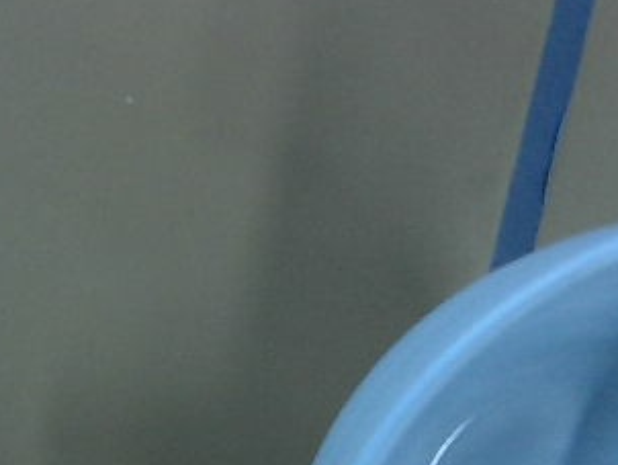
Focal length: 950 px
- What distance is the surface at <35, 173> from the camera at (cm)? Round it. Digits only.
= 20
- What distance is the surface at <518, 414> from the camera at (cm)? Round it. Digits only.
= 19
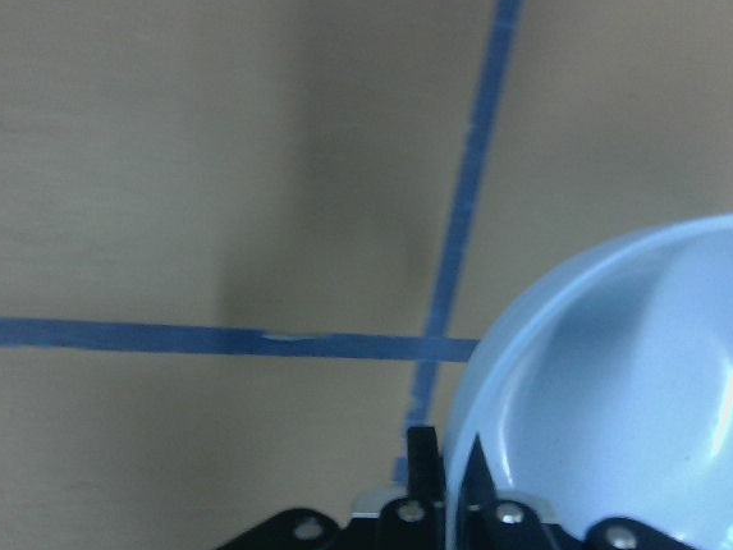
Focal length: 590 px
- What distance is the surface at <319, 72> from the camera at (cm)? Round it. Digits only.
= 20
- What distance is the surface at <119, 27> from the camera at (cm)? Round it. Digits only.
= 18
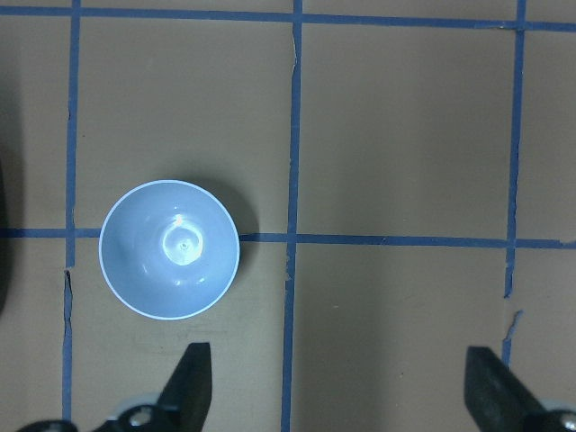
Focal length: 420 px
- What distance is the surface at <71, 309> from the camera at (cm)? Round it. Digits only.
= 46
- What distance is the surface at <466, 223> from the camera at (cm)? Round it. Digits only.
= 46
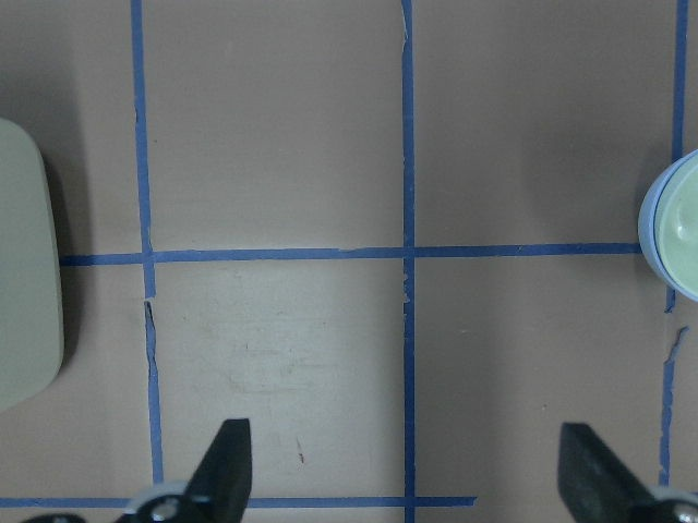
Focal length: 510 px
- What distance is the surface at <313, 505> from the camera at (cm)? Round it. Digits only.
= 49
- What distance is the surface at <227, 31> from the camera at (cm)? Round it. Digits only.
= 45
